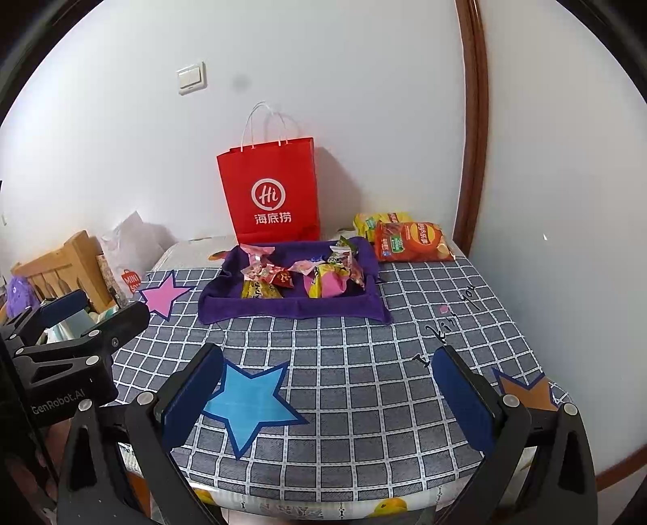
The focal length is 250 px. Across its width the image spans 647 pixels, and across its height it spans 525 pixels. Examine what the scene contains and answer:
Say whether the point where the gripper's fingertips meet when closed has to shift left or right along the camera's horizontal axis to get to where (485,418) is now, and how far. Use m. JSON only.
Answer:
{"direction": "right", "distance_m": 0.051}

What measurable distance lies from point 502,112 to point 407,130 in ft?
0.952

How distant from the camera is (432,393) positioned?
1.009ft

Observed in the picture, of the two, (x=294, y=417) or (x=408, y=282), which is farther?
(x=408, y=282)

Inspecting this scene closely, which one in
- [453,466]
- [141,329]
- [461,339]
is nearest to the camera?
[141,329]

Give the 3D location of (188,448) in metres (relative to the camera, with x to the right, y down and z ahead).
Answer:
(-0.197, 0.244, 0.243)

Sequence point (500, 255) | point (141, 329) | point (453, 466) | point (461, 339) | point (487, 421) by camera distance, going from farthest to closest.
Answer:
point (500, 255), point (461, 339), point (453, 466), point (141, 329), point (487, 421)

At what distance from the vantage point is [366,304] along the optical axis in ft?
1.434

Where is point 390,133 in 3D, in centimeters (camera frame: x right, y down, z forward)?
(17.3, -39.4, 59.8)

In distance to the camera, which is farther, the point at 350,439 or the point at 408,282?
the point at 408,282

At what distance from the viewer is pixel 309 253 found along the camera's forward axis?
23.89 inches

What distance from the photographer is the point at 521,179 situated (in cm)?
44.8

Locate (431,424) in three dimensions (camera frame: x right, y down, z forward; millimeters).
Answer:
(139, 202, 271)

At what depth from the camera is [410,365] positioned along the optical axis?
0.355m

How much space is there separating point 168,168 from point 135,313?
71.5 centimetres

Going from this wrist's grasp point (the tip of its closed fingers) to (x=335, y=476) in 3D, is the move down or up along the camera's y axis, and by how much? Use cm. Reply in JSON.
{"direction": "down", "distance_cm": 20.9}

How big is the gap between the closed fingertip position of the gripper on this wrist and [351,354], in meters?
0.276

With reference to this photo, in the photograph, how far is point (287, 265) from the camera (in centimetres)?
58.7

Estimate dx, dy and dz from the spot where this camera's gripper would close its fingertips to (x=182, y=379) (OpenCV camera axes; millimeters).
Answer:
(-55, 3, -54)

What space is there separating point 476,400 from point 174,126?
83.3 centimetres

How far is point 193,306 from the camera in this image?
48.6 centimetres

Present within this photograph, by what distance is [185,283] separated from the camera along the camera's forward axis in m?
0.553

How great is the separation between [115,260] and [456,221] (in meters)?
1.160

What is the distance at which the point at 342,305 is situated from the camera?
443mm

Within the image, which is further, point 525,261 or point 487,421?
point 525,261

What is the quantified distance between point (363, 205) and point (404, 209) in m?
0.133

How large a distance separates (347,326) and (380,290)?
0.386 ft
